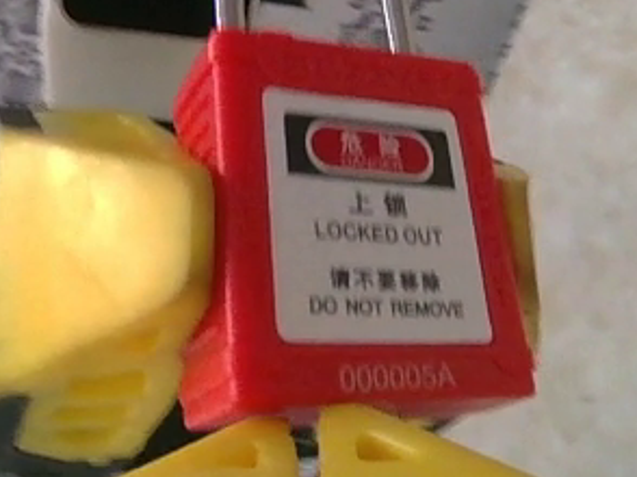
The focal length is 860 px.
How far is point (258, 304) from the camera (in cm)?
9.1
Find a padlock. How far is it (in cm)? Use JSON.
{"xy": [365, 278], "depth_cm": 9.6}
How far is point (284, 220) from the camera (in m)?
0.10
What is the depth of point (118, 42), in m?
0.18
